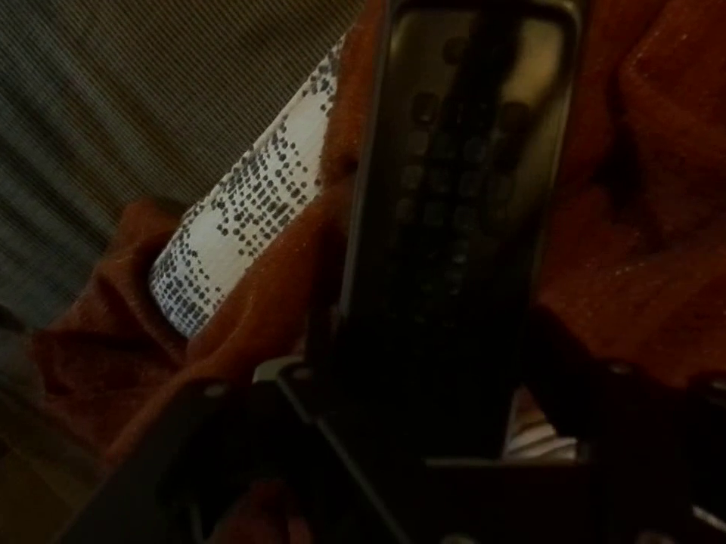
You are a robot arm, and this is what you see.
the remote seen at (460,174) depth estimate (m): 0.146
the spot at pixel (132,224) depth (m): 0.548
est. distance the remote seen at (460,174) to the spot at pixel (313,254) (m): 0.199
spatial distance the spot at pixel (677,61) to the spot at pixel (704,269) (m): 0.099
